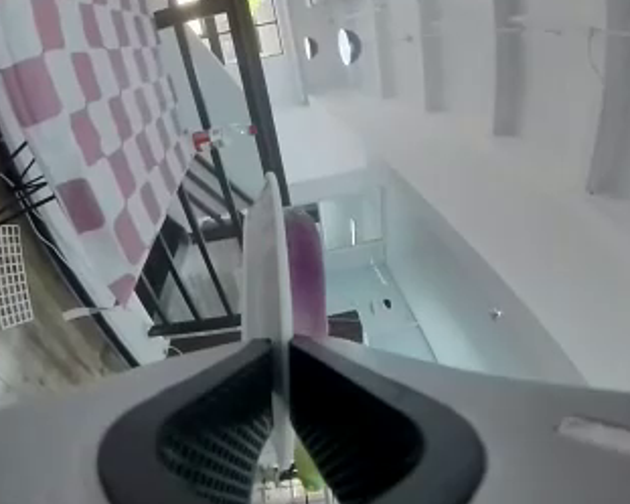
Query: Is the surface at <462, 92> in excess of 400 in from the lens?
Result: No
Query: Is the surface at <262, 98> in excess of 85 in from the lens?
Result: No
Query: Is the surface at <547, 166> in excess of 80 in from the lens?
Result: Yes
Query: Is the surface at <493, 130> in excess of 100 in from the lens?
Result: Yes
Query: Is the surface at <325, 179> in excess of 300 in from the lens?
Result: No
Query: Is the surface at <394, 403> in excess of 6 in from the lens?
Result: No
